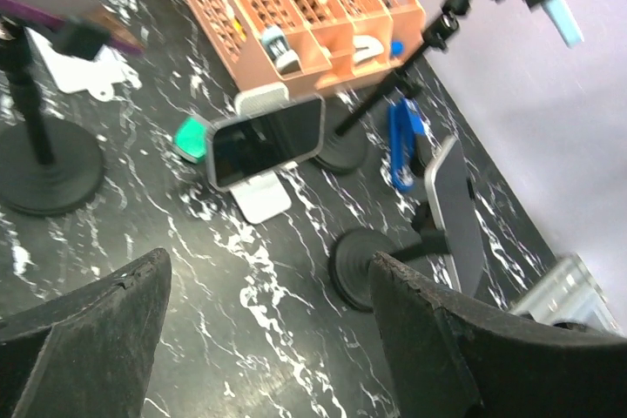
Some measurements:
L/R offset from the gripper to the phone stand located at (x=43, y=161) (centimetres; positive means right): -23
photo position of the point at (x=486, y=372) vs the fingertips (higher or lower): lower
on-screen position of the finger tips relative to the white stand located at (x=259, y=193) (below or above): below
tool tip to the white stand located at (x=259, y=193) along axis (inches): 9
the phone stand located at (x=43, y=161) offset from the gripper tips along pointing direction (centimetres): 20
